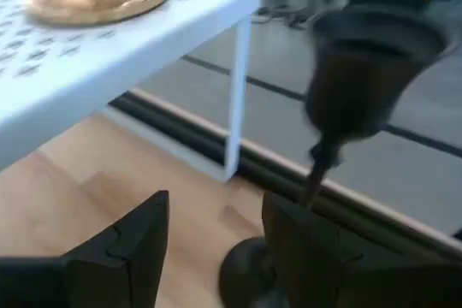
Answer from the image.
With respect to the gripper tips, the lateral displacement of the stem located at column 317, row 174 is 35 millimetres right.
